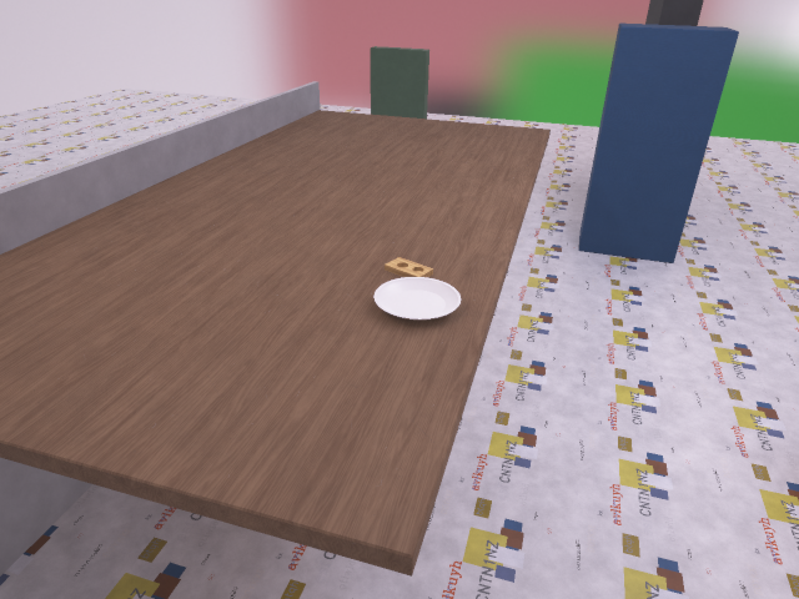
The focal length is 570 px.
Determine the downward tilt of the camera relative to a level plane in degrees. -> 29°
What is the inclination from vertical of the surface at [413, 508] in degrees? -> 90°
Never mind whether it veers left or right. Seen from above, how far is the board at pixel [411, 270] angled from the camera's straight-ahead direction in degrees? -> 52°
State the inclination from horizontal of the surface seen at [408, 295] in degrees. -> 2°
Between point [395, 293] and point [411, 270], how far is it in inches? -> 3 inches
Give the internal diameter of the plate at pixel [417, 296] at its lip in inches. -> 5 inches
